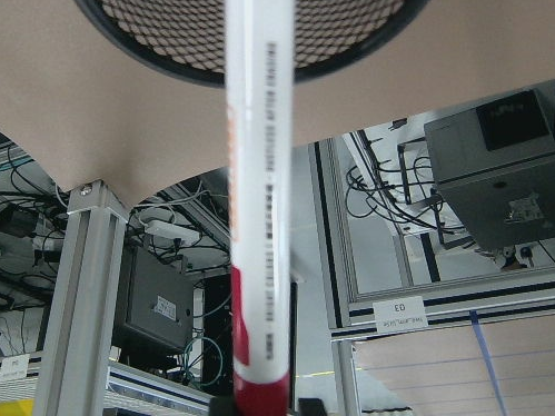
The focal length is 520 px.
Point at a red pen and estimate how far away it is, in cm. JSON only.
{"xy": [259, 161], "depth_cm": 10.8}
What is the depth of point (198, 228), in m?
2.063
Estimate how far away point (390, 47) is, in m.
0.282
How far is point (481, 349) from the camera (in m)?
0.920
